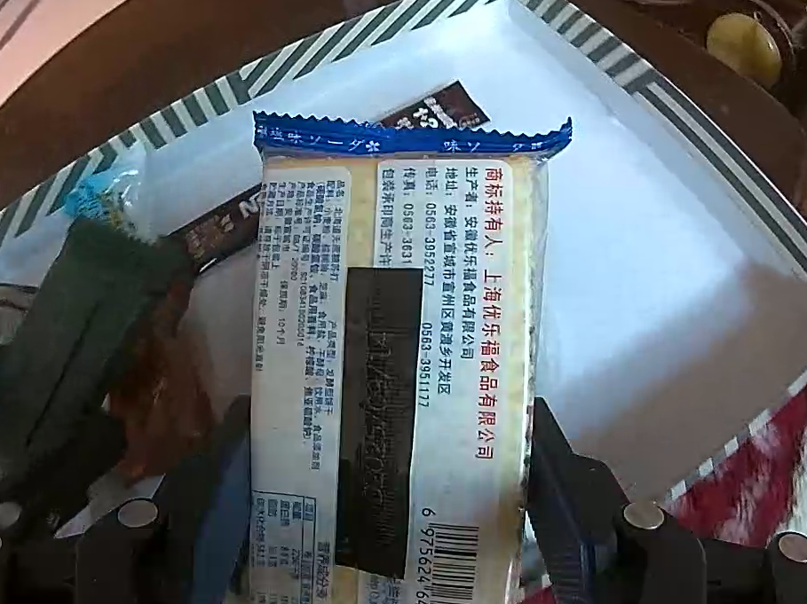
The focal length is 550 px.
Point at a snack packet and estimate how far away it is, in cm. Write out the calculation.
Location: (396, 243)
Opposite edges: (252, 389), (533, 398)
Size in the image = √((533 − 252)² + (398 − 389)²) = 281 px
Physical size ≈ 5.3 cm
Depth = focal length × physical size / size in the image = 550 × 5.3 / 281 = 10.4 cm
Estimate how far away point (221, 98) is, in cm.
22.5
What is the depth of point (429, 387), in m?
0.096
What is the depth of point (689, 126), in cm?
18.3
